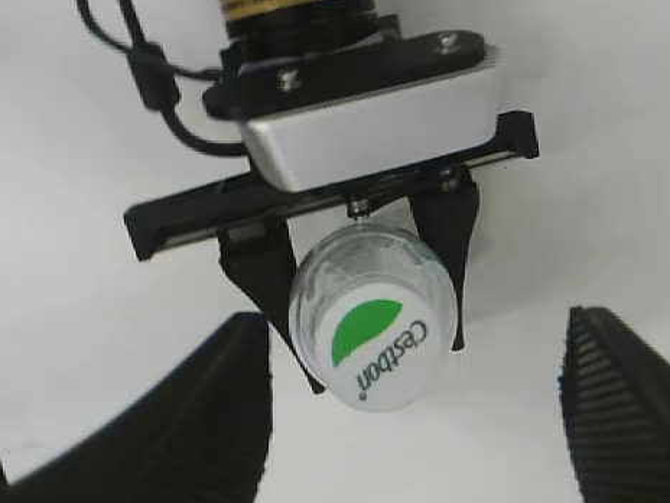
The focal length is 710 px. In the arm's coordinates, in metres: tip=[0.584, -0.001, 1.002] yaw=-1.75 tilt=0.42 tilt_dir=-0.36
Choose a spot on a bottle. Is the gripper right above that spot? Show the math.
Bottle: pixel (373, 294)
Going straight down, the gripper lands at: (402, 316)
Offset right in the image: about -0.006 m
Offset up in the image: about 0.006 m
Image right, in the arm's axes = (cos(yaw), sin(yaw)) = (cos(-1.75), sin(-1.75)) = (-0.178, -0.984)
Image up, in the arm's axes = (-sin(yaw), cos(yaw)) = (0.984, -0.178)
Move = offset right * image right + offset up * image up = -0.006 * (-0.178, -0.984) + 0.006 * (0.984, -0.178) = (0.007, 0.005) m
Target = tip + move = (0.584, -0.001) + (0.007, 0.005) = (0.591, 0.004) m
Length of the move = sqrt(0.007^2 + 0.005^2) = 0.009 m
Lined up (within 0.02 m)? 0.009 < 0.02, so yes
